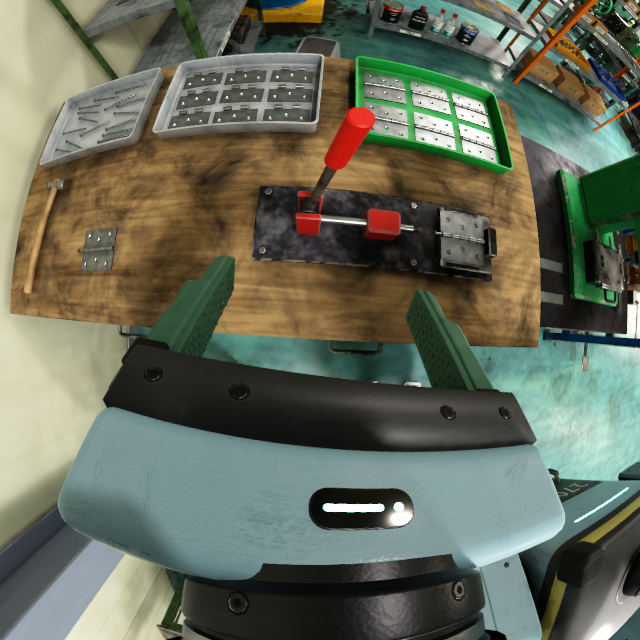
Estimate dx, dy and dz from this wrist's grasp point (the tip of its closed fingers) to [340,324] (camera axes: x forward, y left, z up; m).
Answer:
(0.368, -0.034, -0.025)

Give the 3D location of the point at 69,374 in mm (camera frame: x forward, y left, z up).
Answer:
(788, 962, -209)

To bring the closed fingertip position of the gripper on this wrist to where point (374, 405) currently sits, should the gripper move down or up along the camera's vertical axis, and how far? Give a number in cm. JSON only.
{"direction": "down", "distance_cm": 3.7}

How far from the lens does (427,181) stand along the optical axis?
1.726 feet

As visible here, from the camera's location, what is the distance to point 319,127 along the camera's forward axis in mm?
513

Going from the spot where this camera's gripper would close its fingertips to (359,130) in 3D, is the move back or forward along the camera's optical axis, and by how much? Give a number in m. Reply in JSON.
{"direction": "forward", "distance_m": 0.051}

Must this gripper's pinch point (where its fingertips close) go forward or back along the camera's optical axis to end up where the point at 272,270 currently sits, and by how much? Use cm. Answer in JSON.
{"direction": "forward", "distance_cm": 36.0}

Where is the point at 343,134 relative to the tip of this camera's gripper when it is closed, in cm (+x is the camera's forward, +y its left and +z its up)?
(6.5, -1.8, 14.8)

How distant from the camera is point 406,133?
0.516m

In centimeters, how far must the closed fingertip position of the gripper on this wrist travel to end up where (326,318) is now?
36.7

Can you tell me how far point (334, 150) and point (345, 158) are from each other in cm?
1.4

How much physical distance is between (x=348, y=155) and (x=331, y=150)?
18mm

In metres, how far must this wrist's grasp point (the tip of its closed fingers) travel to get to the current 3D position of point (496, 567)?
0.340

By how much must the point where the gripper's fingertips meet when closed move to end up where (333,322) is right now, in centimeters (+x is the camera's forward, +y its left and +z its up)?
(36.7, -2.1, -2.2)

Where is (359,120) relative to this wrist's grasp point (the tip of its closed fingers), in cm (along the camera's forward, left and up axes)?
(4.5, -3.0, 14.9)

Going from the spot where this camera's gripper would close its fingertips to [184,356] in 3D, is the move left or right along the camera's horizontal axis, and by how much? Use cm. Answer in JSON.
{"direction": "left", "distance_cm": 3.6}

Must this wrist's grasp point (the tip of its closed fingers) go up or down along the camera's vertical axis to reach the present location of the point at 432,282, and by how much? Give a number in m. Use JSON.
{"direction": "up", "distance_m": 0.056}

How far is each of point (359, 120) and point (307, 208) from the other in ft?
0.735

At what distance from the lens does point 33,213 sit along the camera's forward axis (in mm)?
472

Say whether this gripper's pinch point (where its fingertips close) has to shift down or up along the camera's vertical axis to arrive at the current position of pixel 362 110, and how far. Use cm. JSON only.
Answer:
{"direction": "up", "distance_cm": 16.2}
